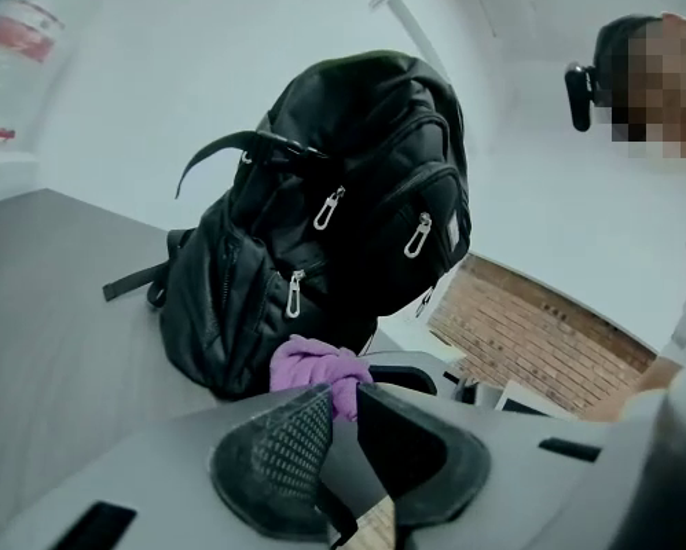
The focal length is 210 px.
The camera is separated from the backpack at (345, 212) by 20 cm.
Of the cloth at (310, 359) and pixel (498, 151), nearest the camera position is the cloth at (310, 359).
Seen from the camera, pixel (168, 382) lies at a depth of 17 cm.
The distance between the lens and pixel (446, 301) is 158 cm.
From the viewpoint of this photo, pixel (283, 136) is 18 cm away.
